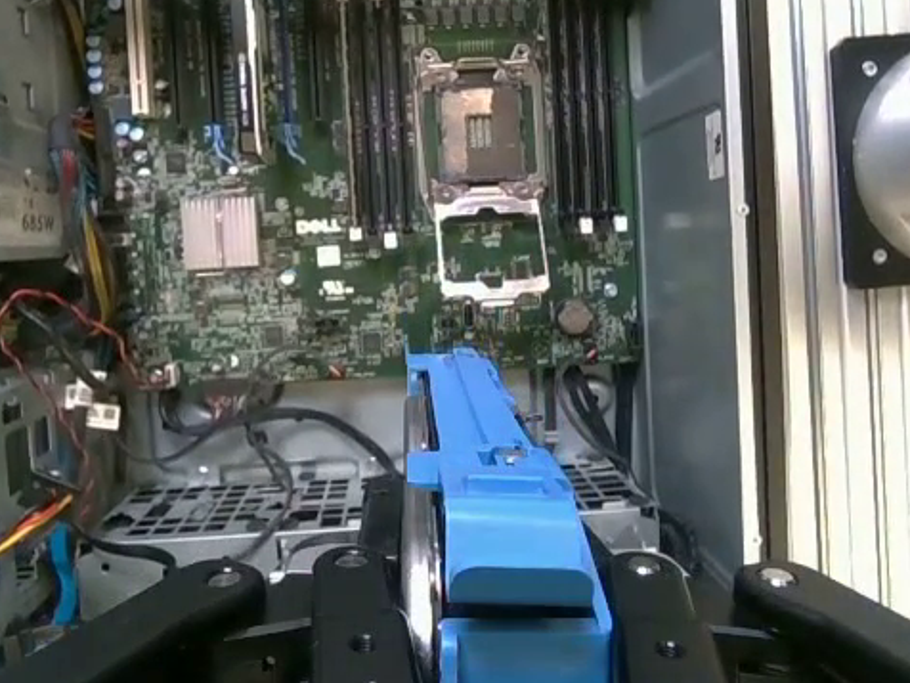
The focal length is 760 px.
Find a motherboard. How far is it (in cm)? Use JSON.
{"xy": [362, 92], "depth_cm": 45.2}
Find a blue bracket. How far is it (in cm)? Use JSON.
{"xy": [528, 616], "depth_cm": 9.8}
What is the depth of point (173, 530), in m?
0.401
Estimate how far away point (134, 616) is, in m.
0.097
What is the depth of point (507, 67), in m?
0.453
